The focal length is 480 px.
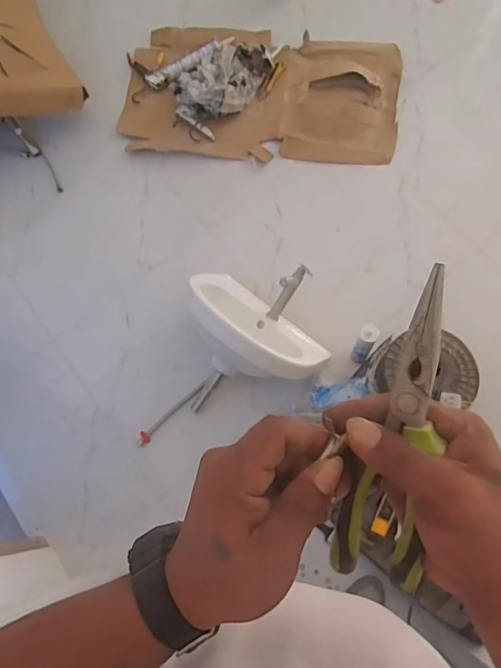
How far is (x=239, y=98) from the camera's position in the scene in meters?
1.838

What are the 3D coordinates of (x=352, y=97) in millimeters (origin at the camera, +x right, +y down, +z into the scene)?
(380, -880, 1867)

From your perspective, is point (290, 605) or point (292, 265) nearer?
point (290, 605)

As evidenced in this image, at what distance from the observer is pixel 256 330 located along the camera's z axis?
4.588ft

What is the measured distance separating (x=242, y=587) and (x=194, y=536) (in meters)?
0.037

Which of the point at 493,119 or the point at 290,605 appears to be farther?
the point at 493,119

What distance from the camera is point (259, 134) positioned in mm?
1812

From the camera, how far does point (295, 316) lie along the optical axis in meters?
1.561

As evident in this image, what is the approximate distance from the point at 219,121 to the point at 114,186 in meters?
0.457

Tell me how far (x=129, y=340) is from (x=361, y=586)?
978 millimetres

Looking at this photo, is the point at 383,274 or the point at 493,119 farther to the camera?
the point at 493,119

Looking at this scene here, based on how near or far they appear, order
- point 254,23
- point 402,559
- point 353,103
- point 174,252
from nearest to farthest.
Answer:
point 402,559 < point 174,252 < point 353,103 < point 254,23

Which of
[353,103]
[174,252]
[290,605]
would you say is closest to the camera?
[290,605]

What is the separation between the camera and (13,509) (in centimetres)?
139.9

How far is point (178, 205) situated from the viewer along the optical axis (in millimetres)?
1725

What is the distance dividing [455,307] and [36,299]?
4.508 feet

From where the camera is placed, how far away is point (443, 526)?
234mm

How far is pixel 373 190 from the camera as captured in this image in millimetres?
1722

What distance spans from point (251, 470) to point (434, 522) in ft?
0.311

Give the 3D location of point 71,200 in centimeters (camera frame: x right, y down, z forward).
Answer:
(-64.9, -48.1, 176.6)

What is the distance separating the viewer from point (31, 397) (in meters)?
1.489

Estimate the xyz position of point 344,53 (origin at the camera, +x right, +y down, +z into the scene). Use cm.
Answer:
(36.9, -109.8, 197.3)

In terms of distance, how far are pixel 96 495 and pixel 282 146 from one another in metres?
1.353
